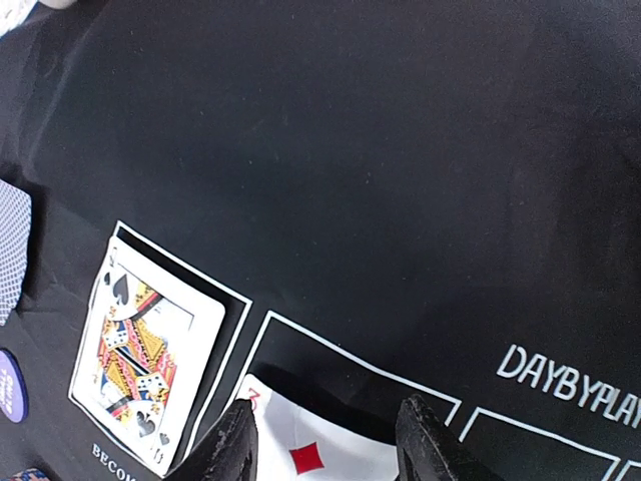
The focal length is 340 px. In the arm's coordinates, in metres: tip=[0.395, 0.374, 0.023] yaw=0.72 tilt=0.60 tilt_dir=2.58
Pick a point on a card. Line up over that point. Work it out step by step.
Card: at (152, 328)
Spot straight below the gripper: (331, 404)
Error right in the picture ≈ -0.067 m
Error up in the picture ≈ 0.022 m
Picture right, in the arm's axes = (cos(yaw), sin(yaw)) = (cos(0.72), sin(0.72)) = (0.752, 0.659)
Picture up, in the arm's axes = (-sin(yaw), cos(yaw)) = (-0.659, 0.752)
Move = error right * picture right + error up * picture up = -0.067 * (0.752, 0.659) + 0.022 * (-0.659, 0.752) = (-0.065, -0.028) m
Target = tip + move = (0.395, 0.374) + (-0.065, -0.028) = (0.330, 0.346) m
Distance to move = sqrt((-0.065)^2 + (-0.028)^2) = 0.071 m
Lined up before moving (within 0.02 m)? 0.071 >= 0.02, so no
